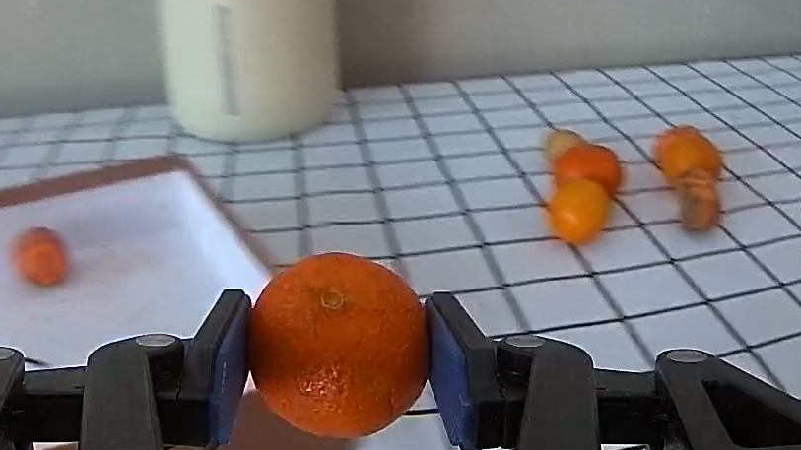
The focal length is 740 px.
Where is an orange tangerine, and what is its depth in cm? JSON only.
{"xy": [338, 358], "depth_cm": 12.5}
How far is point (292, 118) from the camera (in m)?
0.54
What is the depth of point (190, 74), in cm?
52.3
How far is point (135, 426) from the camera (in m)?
0.08
